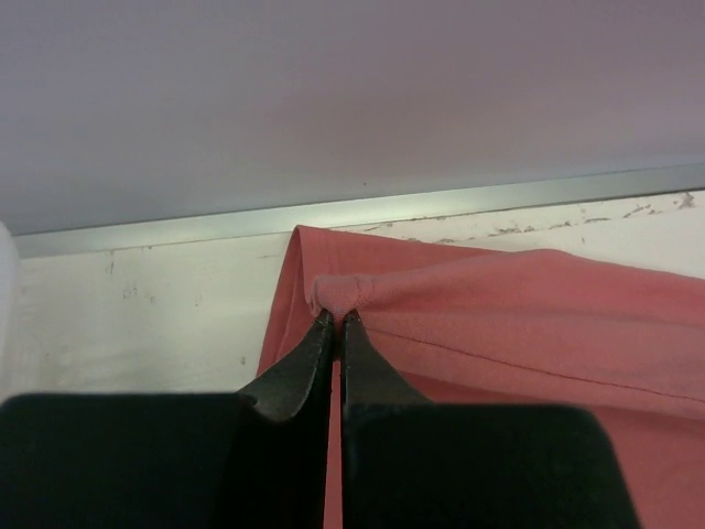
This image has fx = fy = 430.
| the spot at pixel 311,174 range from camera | 23.9 cm |
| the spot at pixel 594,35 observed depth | 17.8 cm |
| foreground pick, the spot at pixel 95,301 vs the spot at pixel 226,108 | the spot at pixel 226,108 |
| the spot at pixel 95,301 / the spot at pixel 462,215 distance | 22.2 cm |
